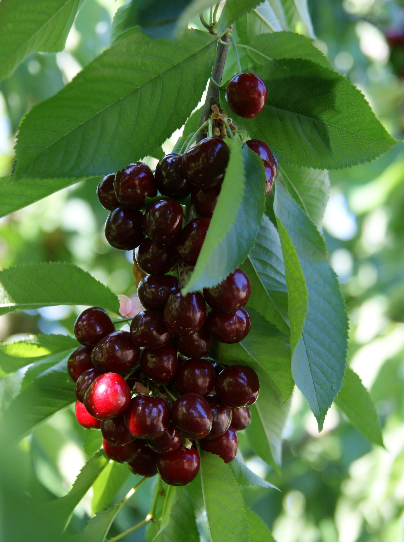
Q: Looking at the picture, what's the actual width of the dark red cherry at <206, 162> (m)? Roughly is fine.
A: 0.03 meters
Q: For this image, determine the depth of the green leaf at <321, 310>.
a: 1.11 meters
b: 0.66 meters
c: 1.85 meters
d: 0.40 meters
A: d
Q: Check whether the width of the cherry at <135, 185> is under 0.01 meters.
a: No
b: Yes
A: a
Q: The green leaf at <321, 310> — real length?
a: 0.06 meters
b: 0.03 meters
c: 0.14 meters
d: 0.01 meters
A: c
